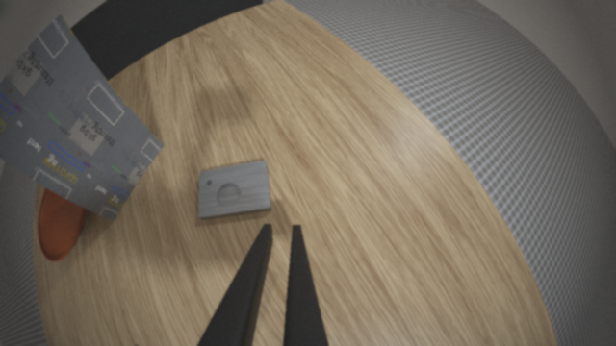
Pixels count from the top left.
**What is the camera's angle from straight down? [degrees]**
26

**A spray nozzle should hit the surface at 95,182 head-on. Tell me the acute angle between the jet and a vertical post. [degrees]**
90

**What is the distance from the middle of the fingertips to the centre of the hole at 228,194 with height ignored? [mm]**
61

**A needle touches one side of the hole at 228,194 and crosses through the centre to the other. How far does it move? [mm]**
22

